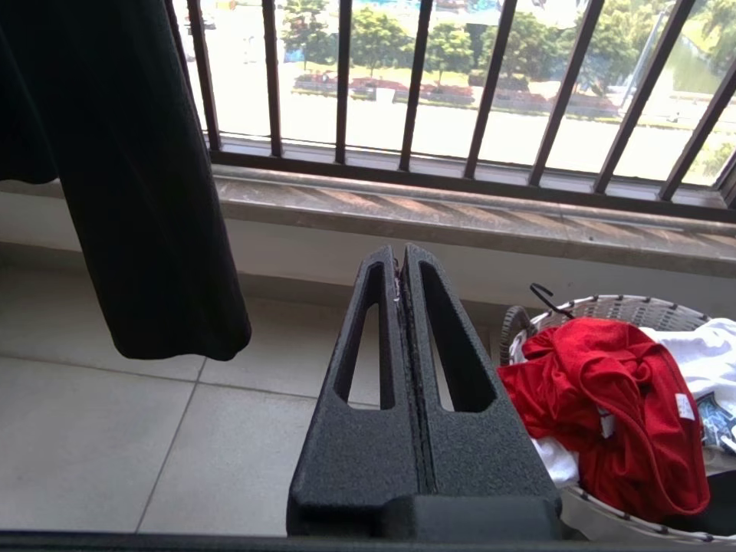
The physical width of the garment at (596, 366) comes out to 15.1cm.
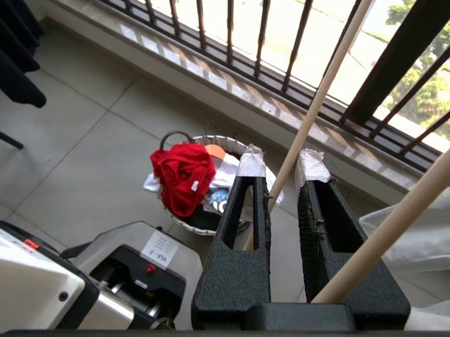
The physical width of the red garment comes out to 17.0cm.
